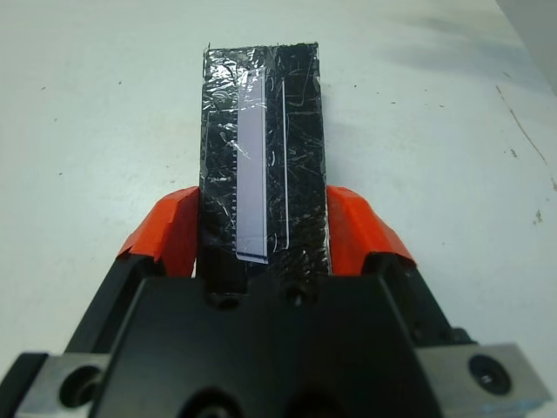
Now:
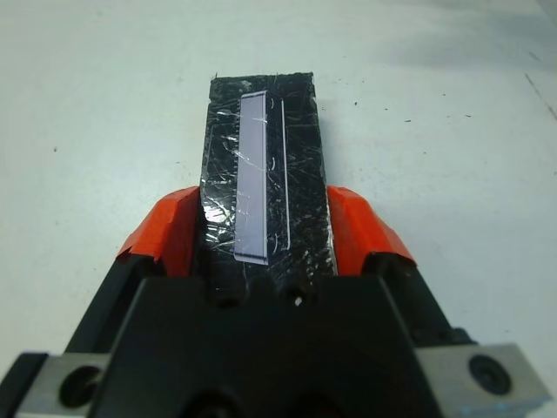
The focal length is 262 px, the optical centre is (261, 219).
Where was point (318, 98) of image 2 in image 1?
[321, 79]
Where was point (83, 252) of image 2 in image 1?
[137, 146]
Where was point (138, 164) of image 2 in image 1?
[185, 100]
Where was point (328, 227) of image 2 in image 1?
moved
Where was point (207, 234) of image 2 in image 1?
moved
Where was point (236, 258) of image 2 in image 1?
moved
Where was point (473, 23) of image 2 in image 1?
[457, 49]
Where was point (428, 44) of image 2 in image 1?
[416, 58]
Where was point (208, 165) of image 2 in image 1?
moved
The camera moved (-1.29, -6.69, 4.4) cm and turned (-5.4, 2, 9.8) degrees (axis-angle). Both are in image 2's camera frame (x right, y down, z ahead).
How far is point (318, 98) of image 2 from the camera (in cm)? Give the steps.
Match in image 1: (321, 79)
Lens distortion: small
Without the rotation = (321, 79) rotated by (5.4, -2, -9.8) degrees = (287, 38)
Disparity in y = 38 - 98 = -60 px
Pixels from centre = 38 - 219 = -181 px
Depth = (focal length * move down - pixels from centre * move ahead) / disparity = (262 * (-6.69) - (-181) * 4.4) / (-60) = (-1752.78 - (-796.4)) / (-60) = -956.38 / (-60) = 15.9 cm
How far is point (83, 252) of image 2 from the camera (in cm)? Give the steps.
Match in image 1: (137, 146)
Lens distortion: small
Without the rotation = (137, 146) rotated by (5.4, -2, -9.8) degrees = (109, 141)
Disparity in y = 141 - 252 = -111 px
Pixels from centre = 141 - 219 = -78 px
Depth = (focal length * move down - pixels from centre * move ahead) / disparity = (262 * (-6.69) - (-78) * 4.4) / (-111) = (-1752.78 - (-343.2)) / (-111) = -1409.58 / (-111) = 12.7 cm
